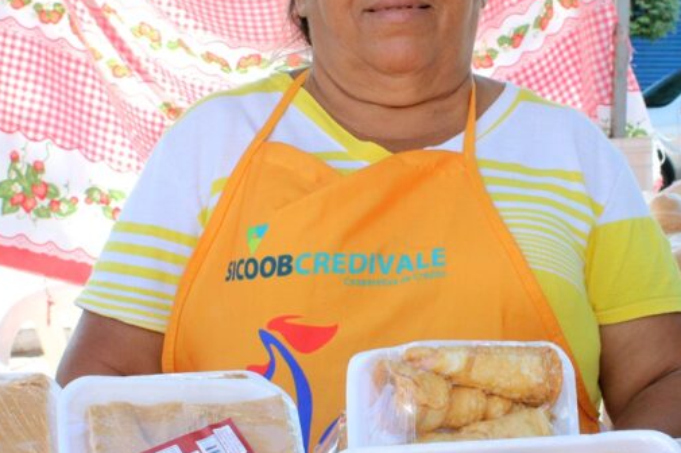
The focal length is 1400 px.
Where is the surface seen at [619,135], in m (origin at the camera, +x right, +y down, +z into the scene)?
(0.89, -0.29, 4.41)

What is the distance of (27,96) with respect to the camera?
427cm

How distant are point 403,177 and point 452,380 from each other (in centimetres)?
57

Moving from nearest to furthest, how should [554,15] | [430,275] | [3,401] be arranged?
[3,401], [430,275], [554,15]

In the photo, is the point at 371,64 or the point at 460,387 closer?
the point at 460,387

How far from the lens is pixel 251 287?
2069 mm

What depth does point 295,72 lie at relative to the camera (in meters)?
2.37

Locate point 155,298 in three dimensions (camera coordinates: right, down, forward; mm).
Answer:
(-277, 109, 2138)

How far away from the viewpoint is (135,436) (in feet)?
4.88

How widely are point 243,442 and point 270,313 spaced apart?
0.58 m

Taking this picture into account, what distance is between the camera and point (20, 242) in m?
4.30

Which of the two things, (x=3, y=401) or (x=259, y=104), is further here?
(x=259, y=104)

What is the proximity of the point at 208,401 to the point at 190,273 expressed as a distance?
24.0 inches

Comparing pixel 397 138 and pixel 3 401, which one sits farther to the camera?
pixel 397 138

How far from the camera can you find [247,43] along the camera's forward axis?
451 centimetres

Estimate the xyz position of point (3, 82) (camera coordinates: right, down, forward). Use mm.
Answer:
(-994, -425, 4252)

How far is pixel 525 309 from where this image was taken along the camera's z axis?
2053 millimetres

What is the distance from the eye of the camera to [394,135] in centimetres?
225

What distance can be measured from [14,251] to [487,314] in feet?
8.43

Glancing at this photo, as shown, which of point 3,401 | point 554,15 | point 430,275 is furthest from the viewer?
point 554,15

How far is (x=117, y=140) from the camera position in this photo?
14.4ft

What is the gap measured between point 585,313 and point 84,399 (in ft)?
2.93

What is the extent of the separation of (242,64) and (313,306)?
100 inches
